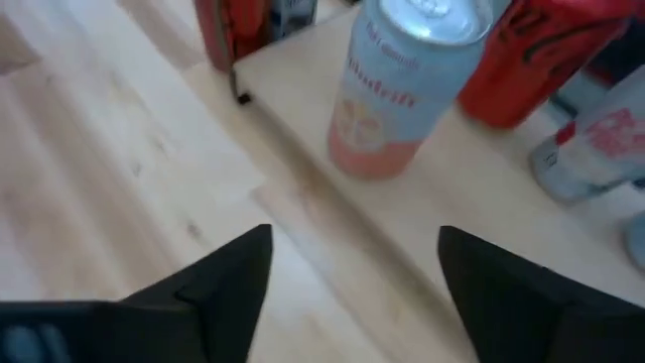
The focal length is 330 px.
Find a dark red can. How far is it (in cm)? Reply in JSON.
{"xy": [551, 33], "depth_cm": 19.4}
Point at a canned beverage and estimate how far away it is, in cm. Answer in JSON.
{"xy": [415, 44], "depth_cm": 14.3}
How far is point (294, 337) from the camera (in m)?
0.227
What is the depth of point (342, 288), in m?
0.244
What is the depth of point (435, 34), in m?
0.142
